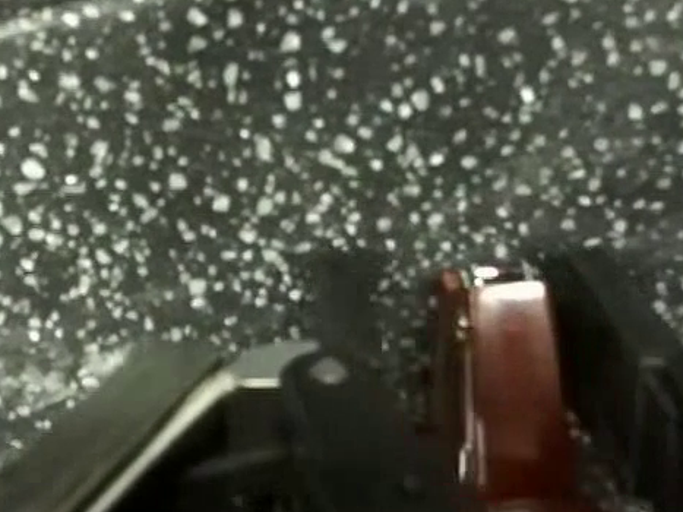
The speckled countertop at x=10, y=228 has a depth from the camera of 16 centimetres.
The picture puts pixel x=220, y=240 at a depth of 16 centimetres.
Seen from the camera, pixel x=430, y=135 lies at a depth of 16 centimetres.
